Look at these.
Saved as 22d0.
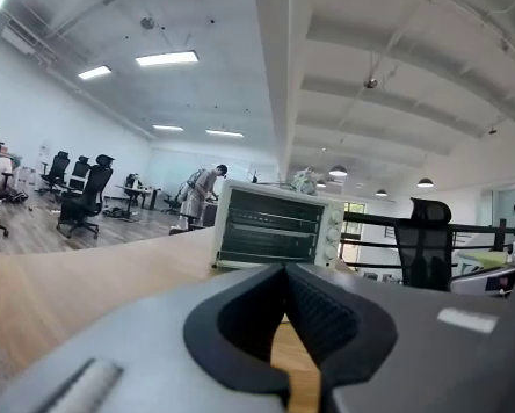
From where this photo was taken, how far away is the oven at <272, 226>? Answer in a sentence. It's about 57cm away.
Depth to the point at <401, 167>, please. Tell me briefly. Around 556cm.
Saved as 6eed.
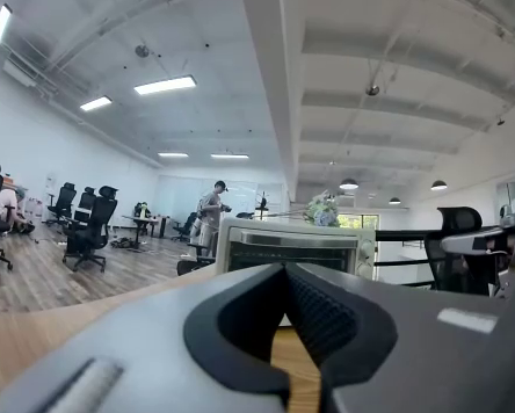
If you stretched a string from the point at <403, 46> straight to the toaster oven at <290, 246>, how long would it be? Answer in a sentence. That's roughly 358cm.
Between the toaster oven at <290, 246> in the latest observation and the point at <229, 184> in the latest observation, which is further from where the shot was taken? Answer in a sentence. The farther one is the point at <229, 184> in the latest observation.
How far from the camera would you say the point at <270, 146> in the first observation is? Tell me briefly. Roughly 601cm.
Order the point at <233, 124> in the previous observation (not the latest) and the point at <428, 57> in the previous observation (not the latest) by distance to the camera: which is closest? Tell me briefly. The point at <428, 57> in the previous observation (not the latest).
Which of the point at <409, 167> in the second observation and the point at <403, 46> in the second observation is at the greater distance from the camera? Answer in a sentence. I'd go with the point at <409, 167> in the second observation.
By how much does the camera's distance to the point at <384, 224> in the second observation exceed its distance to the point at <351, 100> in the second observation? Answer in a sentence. I'd say 263cm.
